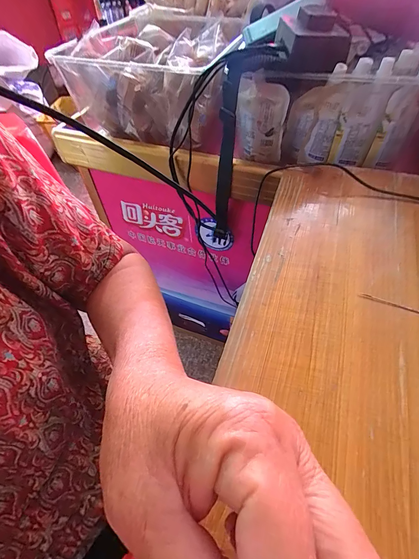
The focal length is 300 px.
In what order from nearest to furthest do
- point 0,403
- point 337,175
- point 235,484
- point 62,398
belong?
point 235,484 < point 0,403 < point 62,398 < point 337,175

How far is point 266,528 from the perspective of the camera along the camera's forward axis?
7.8cm

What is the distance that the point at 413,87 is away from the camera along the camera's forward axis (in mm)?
394

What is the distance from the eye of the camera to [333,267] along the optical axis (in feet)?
1.01

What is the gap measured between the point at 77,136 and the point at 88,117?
0.04 metres

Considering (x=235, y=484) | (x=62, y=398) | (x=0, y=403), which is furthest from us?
(x=62, y=398)

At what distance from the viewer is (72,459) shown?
28.0cm

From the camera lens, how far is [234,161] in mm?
500

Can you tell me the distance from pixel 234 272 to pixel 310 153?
321mm

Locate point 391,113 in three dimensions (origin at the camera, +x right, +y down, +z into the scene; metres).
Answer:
(0.257, -0.236, 0.423)

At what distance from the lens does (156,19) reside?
26.29 inches

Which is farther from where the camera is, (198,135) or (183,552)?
(198,135)

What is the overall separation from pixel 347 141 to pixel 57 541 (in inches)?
23.57

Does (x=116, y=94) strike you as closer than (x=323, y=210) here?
No

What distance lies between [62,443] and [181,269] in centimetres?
54.8

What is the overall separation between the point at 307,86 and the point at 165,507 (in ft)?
1.61

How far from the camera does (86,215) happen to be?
10.11 inches

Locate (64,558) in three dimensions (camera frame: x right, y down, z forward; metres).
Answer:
(-0.128, 0.246, 0.264)

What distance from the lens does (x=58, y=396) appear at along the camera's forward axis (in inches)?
9.88

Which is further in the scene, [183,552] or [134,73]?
[134,73]

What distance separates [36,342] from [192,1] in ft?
2.57

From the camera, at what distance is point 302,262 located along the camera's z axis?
318 mm

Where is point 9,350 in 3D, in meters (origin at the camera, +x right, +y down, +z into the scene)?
(-0.137, 0.048, 0.204)
